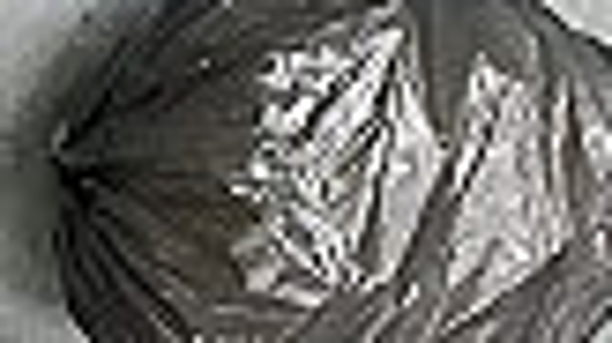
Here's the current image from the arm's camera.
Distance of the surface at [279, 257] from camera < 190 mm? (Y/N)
N

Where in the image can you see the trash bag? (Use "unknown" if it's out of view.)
[369, 182]

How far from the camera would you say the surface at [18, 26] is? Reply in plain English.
It's roughly 416 mm from the lens.

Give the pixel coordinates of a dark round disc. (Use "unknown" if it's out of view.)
unknown

